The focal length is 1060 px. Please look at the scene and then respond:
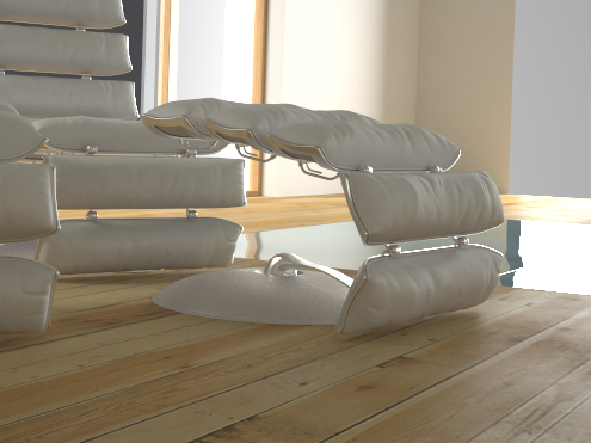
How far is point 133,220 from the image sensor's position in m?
2.61

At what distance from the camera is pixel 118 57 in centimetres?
320

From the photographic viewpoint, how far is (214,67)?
5.97m

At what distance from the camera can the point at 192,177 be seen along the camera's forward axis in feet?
8.57

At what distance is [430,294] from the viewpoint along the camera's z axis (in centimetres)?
203

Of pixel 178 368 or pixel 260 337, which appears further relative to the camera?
pixel 260 337

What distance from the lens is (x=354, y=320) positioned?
6.23 feet

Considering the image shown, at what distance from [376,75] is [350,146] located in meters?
5.64

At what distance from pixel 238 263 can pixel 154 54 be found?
270 centimetres

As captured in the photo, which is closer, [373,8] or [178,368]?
[178,368]

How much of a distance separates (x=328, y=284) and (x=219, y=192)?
55cm

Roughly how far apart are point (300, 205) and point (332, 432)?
4356 millimetres

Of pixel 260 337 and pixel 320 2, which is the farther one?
pixel 320 2

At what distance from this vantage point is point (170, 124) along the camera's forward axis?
2.12 meters

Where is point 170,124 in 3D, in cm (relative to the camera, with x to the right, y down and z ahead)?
(-25, -20, 212)

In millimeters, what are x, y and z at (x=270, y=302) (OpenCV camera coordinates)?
(-51, 159, 2104)

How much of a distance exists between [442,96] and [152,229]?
5.79 meters

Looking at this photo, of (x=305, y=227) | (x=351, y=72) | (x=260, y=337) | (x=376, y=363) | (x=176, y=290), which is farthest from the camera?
(x=351, y=72)

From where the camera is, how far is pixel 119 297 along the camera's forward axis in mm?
2287

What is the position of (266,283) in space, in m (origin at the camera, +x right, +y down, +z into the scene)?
(-0.06, 0.13, 2.19)

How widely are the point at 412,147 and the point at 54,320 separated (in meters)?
0.80

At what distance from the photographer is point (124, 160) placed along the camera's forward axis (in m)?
2.53

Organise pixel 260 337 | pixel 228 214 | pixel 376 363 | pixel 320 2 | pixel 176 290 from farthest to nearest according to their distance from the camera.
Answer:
pixel 320 2 → pixel 228 214 → pixel 176 290 → pixel 260 337 → pixel 376 363
